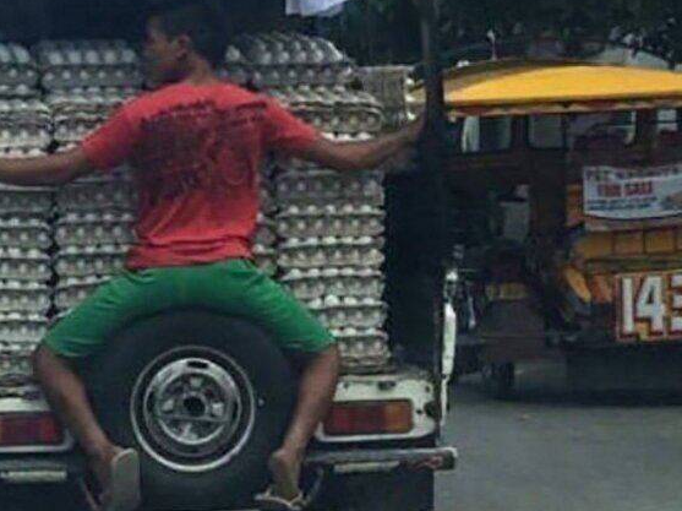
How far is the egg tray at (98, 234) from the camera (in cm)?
881.2
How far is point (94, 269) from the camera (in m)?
8.812
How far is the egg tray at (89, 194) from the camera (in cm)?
880.5
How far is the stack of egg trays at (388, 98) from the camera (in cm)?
918.8
